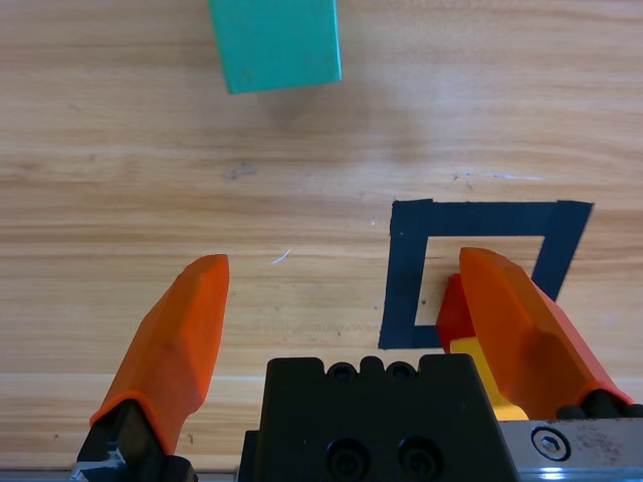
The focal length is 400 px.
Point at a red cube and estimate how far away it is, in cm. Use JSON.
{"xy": [454, 314], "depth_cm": 21.6}
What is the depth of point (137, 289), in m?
0.231
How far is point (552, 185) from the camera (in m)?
0.195
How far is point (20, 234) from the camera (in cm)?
21.3
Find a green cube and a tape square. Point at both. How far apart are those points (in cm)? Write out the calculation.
Green cube: at (273, 42), depth ~ 12.9 cm
Tape square: at (407, 272), depth ~ 22.3 cm
Offset in the image plane ~ 10.4 cm
Depth offset = 22.3 - 12.9 = 9.4 cm
Distance = sqrt(offset in the image plane**2 + depth offset**2) = sqrt(10.4**2 + 9.4**2) = 14.0 cm
